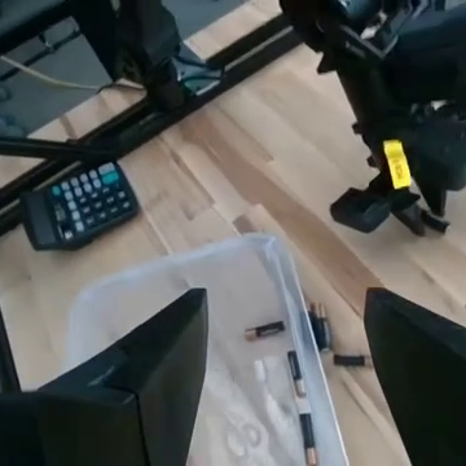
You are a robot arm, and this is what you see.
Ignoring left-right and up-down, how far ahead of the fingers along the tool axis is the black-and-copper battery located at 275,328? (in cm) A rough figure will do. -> 29 cm
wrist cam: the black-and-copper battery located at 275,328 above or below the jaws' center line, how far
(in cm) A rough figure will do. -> Down: 19 cm
